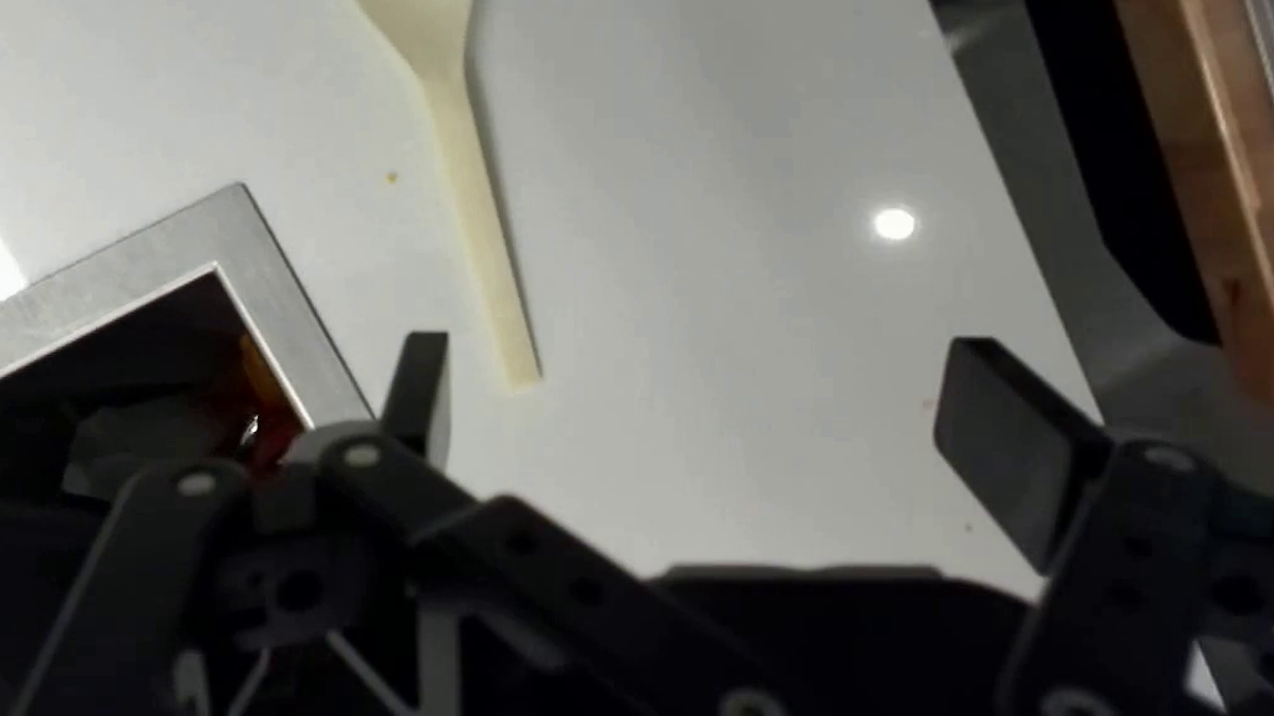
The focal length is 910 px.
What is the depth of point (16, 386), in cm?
25.4
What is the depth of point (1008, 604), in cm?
9.3
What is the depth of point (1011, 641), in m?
0.085
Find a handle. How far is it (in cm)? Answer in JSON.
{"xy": [461, 153], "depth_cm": 25.8}
